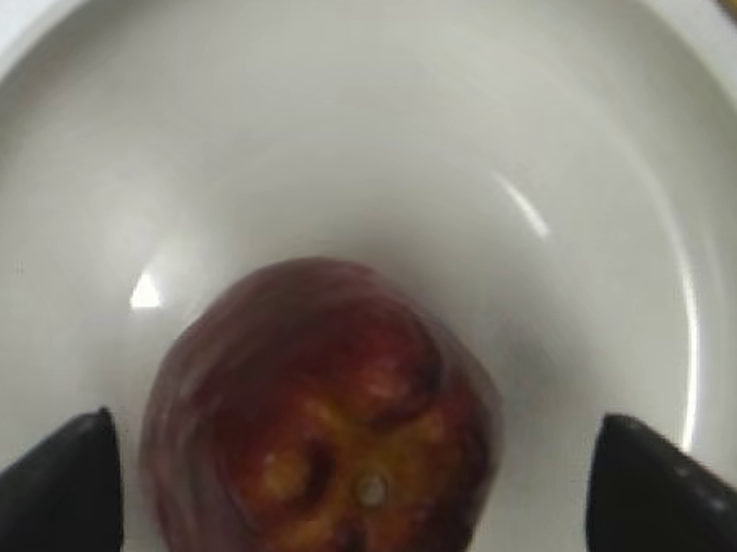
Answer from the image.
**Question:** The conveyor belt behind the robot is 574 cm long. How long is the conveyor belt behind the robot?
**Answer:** The conveyor belt is 574 cm long.

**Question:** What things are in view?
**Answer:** A round fruit-like object, a pale dish and two dark gripper tips

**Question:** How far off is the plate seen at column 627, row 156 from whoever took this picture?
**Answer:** About 21.9cm

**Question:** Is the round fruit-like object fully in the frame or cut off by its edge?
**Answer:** It is cut off by the bottom edge of the frame.

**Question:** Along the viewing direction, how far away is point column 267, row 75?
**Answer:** About 20.0cm

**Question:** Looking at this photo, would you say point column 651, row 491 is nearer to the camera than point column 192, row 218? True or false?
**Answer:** True

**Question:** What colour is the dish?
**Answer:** Off-white

